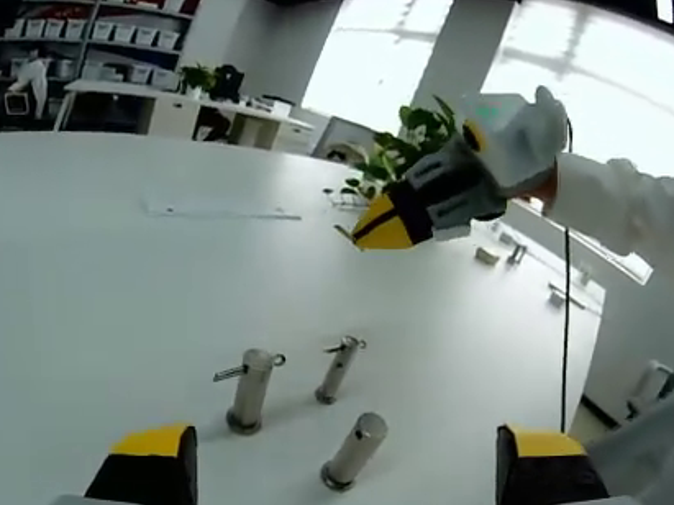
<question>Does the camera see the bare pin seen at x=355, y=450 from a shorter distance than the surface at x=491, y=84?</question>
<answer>yes</answer>
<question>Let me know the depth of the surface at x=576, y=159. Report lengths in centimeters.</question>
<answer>24.4</answer>
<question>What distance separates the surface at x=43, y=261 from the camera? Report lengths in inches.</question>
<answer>10.9</answer>
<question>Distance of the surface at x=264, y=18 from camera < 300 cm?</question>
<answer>no</answer>
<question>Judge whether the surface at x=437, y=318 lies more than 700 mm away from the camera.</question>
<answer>no</answer>
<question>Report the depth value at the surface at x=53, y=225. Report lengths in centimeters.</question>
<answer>34.1</answer>
